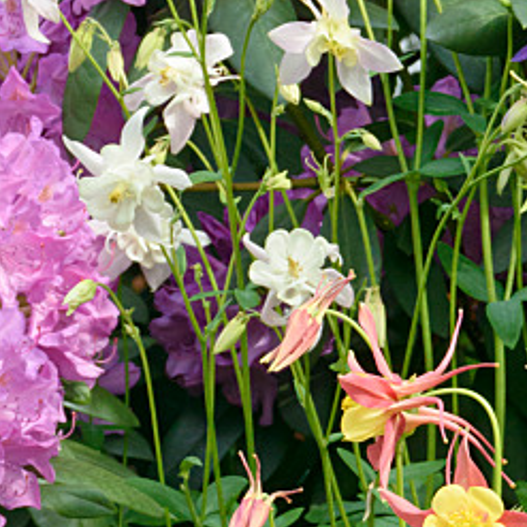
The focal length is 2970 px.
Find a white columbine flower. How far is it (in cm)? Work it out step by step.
Location: (131, 195)
Opposite edges: (112, 146), (158, 267)
Size in the image = √((158 - 112)² + (267 - 146)²) = 129 px
True size ≈ 5.5 cm
Distance from the camera = focal length × true size / size in the image = 2970 × 5.5 / 129 = 126.6 cm
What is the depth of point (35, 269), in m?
1.324
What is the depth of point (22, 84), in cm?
144.2
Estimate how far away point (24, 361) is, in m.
1.273
